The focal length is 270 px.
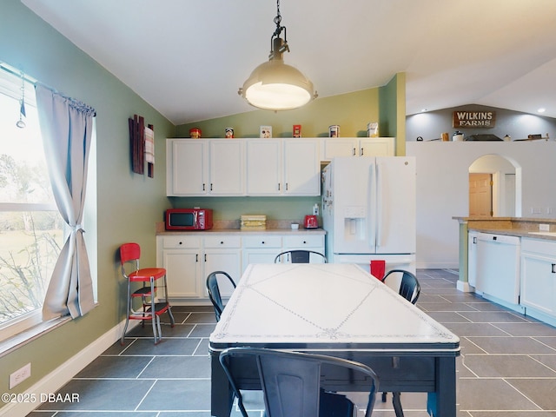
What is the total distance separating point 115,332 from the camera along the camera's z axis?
8.09ft

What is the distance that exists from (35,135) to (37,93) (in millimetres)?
308

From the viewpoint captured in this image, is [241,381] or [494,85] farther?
[494,85]

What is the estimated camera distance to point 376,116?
392 centimetres

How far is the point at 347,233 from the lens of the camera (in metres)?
3.11

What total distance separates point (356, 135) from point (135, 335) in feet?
12.0

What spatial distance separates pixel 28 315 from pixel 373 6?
3369mm

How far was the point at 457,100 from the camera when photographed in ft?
17.0

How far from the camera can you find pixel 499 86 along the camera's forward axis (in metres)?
4.59

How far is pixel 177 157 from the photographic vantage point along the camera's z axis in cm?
367

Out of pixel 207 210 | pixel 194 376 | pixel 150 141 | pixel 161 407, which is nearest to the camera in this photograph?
pixel 161 407

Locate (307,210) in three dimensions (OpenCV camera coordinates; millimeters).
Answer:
(436, 33, 4027)

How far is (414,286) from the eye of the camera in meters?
1.67

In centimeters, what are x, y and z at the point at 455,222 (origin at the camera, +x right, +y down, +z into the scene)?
(341, 28, 516)

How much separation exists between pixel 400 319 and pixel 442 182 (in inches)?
196

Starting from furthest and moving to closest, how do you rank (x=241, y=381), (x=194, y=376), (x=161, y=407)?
1. (x=194, y=376)
2. (x=161, y=407)
3. (x=241, y=381)

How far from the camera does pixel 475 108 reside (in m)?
5.61

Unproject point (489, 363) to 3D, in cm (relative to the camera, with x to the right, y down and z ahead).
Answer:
(163, 120, 207)

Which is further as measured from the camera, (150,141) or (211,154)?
(211,154)

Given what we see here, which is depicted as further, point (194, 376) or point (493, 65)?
point (493, 65)

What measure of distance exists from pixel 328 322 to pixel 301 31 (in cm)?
244

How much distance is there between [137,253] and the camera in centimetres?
272

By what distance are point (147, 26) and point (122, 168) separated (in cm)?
127
